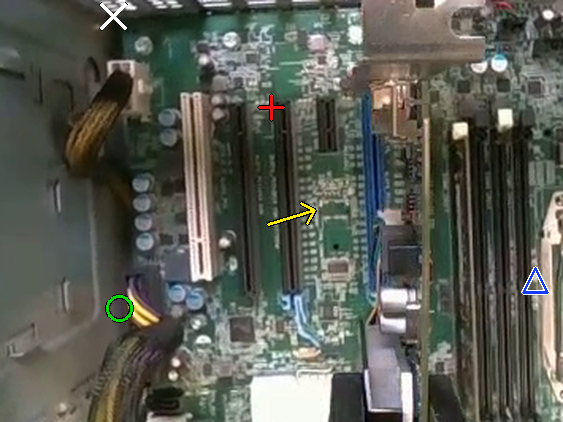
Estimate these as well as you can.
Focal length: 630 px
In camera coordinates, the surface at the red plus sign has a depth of 29.3 cm.
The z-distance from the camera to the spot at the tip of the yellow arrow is 29.6 cm.
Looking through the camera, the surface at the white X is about 29.6 cm away.
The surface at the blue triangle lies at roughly 28.5 cm from the camera.
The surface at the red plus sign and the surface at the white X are 8.4 cm apart.
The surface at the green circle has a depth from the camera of 30.1 cm.
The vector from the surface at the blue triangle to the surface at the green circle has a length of 19.6 cm.
